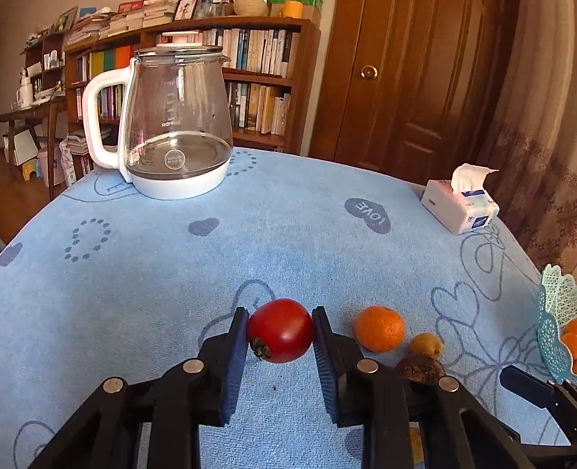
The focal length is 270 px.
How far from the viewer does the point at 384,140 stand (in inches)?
45.91

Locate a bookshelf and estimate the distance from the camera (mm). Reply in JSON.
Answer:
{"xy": [237, 68], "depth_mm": 1001}

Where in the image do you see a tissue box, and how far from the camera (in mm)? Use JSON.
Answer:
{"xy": [459, 205], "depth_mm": 341}

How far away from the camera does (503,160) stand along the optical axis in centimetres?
73.9

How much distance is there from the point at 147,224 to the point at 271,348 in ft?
0.73

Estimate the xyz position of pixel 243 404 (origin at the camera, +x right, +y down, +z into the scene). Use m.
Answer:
(-0.028, 0.109, 0.148)

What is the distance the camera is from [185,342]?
17.4 centimetres

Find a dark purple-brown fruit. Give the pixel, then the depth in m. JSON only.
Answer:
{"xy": [420, 369], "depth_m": 0.159}

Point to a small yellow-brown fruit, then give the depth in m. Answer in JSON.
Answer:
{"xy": [427, 344], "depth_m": 0.180}

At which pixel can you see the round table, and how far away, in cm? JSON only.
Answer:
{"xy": [291, 236], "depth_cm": 28.8}

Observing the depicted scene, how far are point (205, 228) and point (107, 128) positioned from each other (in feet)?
5.71

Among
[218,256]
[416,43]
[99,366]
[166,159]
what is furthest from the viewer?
[416,43]

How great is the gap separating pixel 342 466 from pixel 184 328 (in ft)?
0.49

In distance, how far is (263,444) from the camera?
0.13m

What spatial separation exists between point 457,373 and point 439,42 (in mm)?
1280

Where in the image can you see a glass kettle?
(177, 131)

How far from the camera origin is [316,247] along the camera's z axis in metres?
0.28

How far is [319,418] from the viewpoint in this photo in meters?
0.15

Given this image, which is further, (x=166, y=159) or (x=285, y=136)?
(x=285, y=136)

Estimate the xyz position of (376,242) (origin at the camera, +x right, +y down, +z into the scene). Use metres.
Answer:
(0.102, 0.009, 0.305)

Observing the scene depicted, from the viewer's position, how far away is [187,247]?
24.7cm

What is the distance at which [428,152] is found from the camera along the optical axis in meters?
1.12

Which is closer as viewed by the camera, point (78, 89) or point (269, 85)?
point (269, 85)
